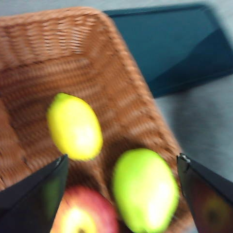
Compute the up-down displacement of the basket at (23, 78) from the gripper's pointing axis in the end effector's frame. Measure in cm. 1.8cm up
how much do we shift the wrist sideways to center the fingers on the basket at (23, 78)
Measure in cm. 13.0cm to the left
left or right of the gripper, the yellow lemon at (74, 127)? Left
